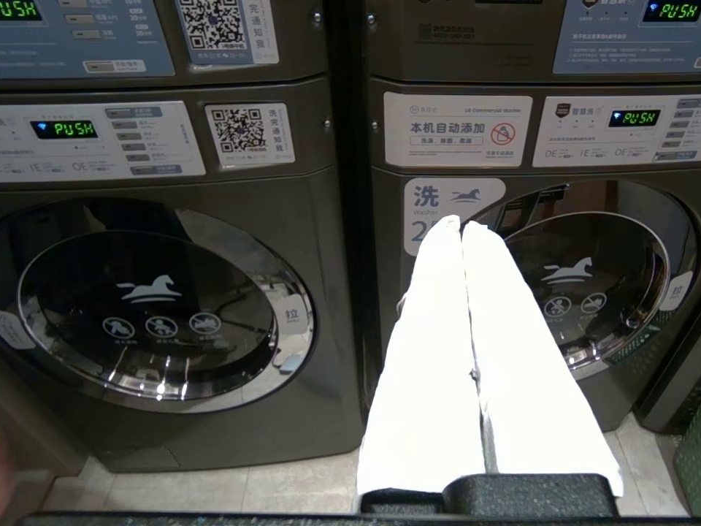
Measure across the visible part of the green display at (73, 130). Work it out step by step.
Actual size ≈ 7.3 cm
Opposite edges: (33, 130), (95, 130)
Size in the image = 95 - 33 = 62 px
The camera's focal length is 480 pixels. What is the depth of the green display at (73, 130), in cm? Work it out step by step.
Distance = focal length · actual size / size in the image = 480 · 7.3 / 62 = 56.5 cm
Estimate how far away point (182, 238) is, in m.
0.75
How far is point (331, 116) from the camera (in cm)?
66.3
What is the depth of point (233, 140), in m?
0.64
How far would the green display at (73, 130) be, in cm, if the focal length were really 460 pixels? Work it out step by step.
Distance = focal length · actual size / size in the image = 460 · 7.3 / 62 = 54.2 cm
